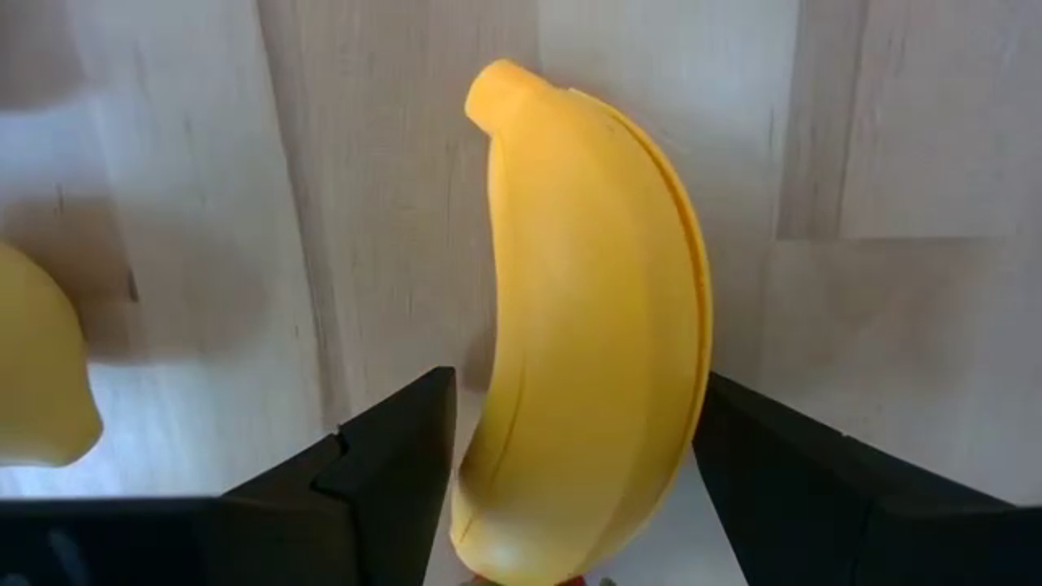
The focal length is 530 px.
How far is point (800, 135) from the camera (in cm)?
9.0
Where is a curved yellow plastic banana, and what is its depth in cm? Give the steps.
Location: (578, 327)
Endpoints: (497, 322), (711, 329)
Size in pixels = sqrt((711 - 497)^2 + (329 - 322)^2) = 214 px
True size ≈ 3.4 cm
Distance = focal length * true size / size in pixels = 530 * 3.4 / 214 = 8.4 cm
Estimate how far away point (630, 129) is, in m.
0.085
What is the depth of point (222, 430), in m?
0.118
